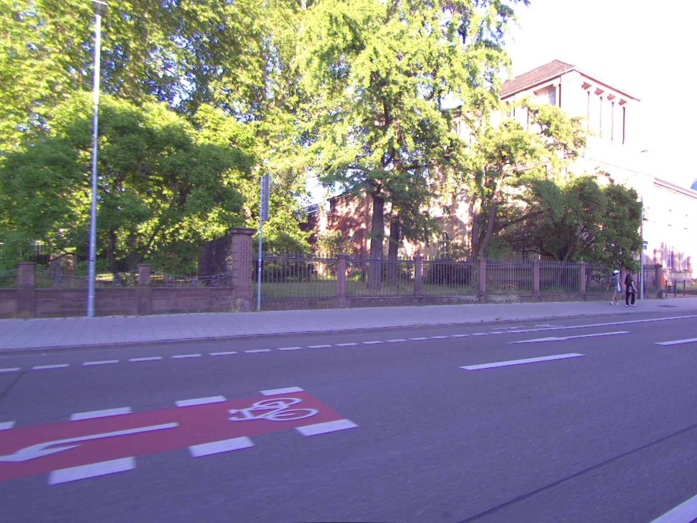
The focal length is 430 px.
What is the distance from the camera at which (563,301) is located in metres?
20.1

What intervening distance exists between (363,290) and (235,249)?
7.60 metres

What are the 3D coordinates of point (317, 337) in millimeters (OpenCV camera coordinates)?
(-729, 1717, 9988)

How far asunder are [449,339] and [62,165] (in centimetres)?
1141

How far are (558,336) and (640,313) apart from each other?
9314 mm

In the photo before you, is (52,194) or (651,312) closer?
(52,194)

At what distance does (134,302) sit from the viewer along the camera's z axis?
13.2 m

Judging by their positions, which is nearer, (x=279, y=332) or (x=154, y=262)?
(x=279, y=332)

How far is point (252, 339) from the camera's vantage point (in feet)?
31.6

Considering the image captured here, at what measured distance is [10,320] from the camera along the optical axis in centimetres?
1084

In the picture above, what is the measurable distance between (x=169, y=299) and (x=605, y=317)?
1499cm

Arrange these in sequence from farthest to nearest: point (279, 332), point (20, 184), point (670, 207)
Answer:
1. point (670, 207)
2. point (20, 184)
3. point (279, 332)

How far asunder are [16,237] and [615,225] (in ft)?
89.8

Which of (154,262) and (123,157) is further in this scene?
(154,262)

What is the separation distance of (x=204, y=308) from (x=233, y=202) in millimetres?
3673

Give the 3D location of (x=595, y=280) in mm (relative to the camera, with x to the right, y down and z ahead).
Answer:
(15597, 1122, 27139)

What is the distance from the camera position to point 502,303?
1856cm

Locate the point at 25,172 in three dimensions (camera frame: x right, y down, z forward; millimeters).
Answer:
(-8701, -2286, 11507)

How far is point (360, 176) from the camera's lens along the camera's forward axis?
17841 mm

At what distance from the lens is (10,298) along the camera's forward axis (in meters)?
11.8

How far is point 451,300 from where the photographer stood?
19.2 m

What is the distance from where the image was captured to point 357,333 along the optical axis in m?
11.1

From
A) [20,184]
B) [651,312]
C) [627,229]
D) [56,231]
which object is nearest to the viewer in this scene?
[20,184]
